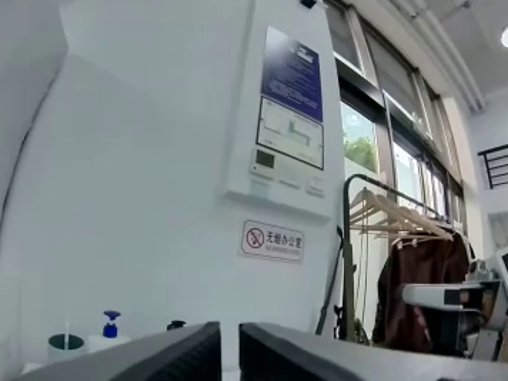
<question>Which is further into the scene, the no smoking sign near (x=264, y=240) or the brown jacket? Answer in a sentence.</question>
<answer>Checking the no smoking sign near (x=264, y=240) against the brown jacket, the farther from the camera turns out to be the brown jacket.</answer>
